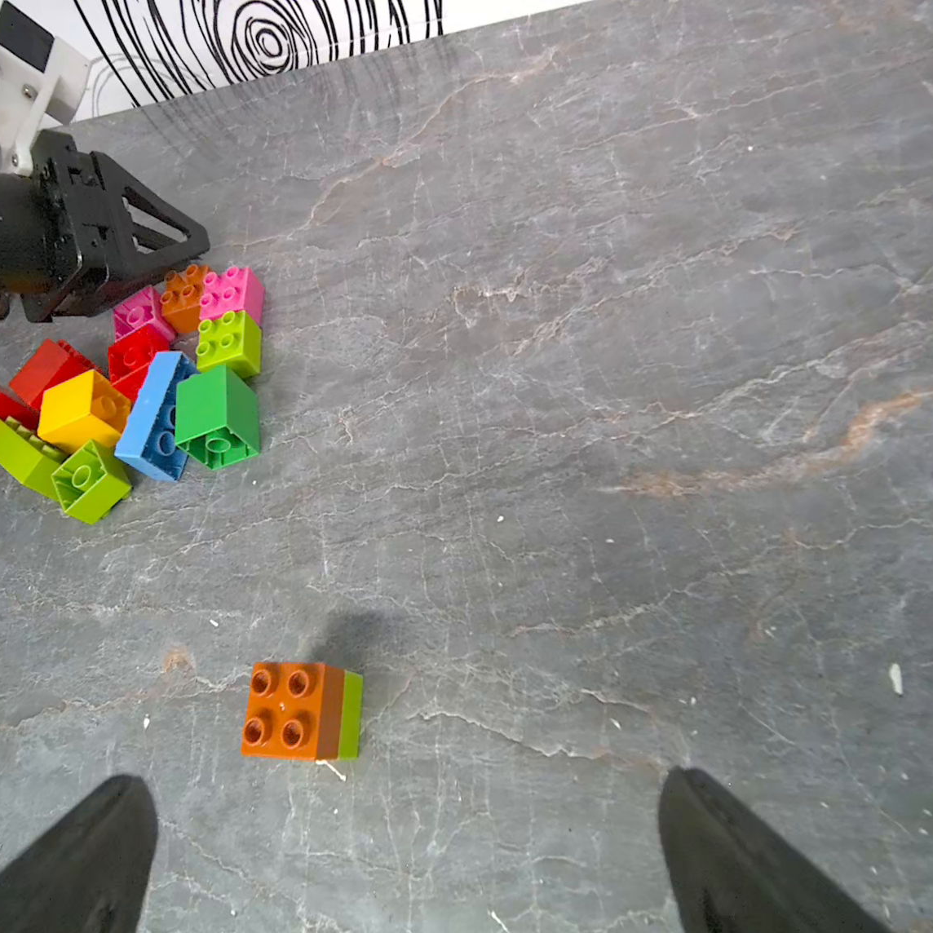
In the comparison between the orange brick at (x=294, y=691) and the yellow brick at (x=81, y=405), the closer to the camera is the orange brick.
The orange brick at (x=294, y=691) is roughly 3.6 cm across.
